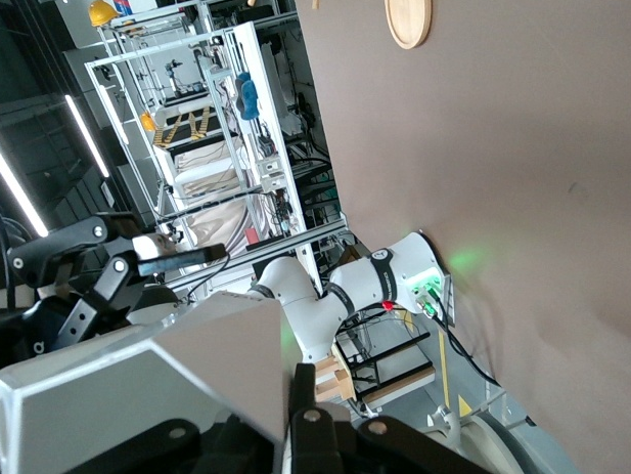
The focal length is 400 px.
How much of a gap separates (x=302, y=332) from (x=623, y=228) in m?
0.657

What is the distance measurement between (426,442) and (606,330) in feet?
1.860

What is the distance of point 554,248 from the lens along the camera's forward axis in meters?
0.574

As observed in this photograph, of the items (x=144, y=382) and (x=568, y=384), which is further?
(x=568, y=384)

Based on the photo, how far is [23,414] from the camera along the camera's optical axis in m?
0.133

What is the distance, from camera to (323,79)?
1.365 metres

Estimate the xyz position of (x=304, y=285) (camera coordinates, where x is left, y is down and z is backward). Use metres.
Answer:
(0.028, 0.119, -0.982)

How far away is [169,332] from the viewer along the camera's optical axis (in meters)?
0.142

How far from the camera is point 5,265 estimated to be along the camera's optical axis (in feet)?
0.912

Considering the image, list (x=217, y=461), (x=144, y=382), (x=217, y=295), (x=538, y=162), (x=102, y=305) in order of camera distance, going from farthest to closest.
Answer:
(x=538, y=162), (x=102, y=305), (x=217, y=295), (x=144, y=382), (x=217, y=461)

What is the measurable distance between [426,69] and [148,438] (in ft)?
2.542

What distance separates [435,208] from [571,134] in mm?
412

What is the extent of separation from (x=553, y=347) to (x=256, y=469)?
694 millimetres

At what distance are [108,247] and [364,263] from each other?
0.785m

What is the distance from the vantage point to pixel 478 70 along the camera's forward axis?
23.95 inches

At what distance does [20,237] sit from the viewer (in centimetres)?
33.1

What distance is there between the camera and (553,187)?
538mm

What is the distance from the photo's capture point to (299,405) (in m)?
0.126

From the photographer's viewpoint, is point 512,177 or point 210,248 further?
point 512,177

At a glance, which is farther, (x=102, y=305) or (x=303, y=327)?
(x=303, y=327)

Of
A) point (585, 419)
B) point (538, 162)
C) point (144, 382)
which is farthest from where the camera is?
point (585, 419)

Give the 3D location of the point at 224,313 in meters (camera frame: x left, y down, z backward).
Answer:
(0.037, 0.031, -0.161)

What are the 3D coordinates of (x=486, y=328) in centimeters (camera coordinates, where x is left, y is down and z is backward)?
(-36.5, 19.5, -84.1)
